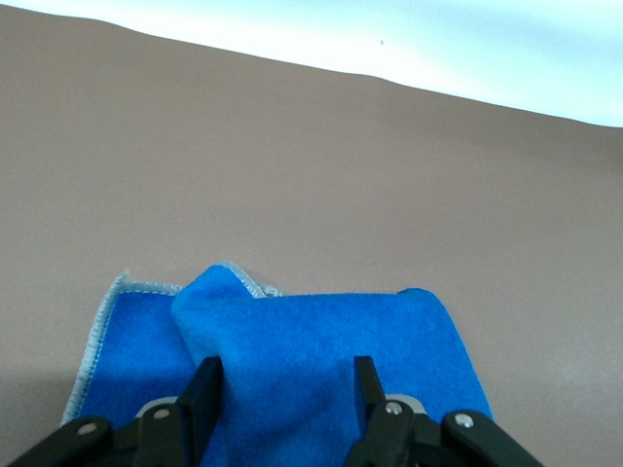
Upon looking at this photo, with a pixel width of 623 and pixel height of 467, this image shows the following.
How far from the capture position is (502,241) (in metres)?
0.26

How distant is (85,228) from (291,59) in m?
0.19

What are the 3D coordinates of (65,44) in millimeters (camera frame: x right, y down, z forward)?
(-164, -127, 247)

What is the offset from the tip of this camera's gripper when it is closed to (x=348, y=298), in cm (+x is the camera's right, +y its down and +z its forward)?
(2.8, -2.8, 2.3)

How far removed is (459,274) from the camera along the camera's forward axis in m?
0.24

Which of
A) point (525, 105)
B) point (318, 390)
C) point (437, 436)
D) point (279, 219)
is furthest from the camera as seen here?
point (525, 105)

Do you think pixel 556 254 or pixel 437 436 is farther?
pixel 556 254

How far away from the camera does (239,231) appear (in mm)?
221

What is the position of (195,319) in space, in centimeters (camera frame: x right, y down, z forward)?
(-5.2, 3.7, 16.4)

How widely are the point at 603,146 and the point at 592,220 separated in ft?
0.28

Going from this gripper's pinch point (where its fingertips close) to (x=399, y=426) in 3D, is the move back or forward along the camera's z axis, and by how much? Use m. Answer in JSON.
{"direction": "back", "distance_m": 0.060}

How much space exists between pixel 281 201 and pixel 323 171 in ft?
0.12

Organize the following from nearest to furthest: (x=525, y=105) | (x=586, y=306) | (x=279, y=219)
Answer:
(x=279, y=219), (x=586, y=306), (x=525, y=105)

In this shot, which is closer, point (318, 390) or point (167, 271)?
point (318, 390)

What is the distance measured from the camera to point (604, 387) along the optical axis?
0.23 metres

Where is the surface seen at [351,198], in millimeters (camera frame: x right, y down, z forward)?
(25, -24, 247)

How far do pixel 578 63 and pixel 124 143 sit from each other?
0.43 m

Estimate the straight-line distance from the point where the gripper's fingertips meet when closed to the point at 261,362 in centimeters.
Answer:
1.8

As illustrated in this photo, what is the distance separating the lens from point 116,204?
0.694 feet

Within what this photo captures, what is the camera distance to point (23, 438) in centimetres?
16.2

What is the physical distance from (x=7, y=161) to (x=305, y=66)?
201 millimetres

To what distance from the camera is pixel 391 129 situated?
279 millimetres

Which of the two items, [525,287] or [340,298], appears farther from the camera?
[525,287]

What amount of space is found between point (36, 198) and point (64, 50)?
11.1cm

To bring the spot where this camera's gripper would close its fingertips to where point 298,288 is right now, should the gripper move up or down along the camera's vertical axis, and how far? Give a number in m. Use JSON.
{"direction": "up", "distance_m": 0.029}

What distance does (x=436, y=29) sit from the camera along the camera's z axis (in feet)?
1.14

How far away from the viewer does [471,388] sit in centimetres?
18.5
